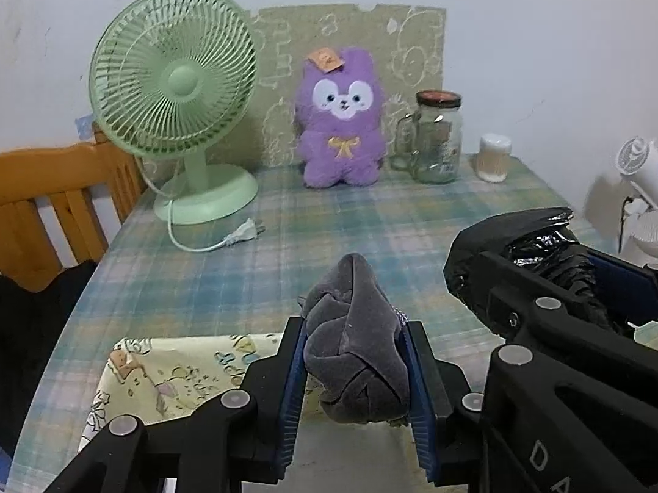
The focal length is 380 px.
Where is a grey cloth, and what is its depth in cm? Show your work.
Pixel: (352, 324)
Endpoints: (305, 346), (398, 333)
Span in the image = √((398 − 305)² + (346 − 333)²) = 94 px
True span ≈ 2.6 cm
Depth = focal length × true span / span in the image = 380 × 2.6 / 94 = 10.5 cm
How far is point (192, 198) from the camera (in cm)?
52.4
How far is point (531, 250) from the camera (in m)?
0.123
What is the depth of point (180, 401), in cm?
22.8
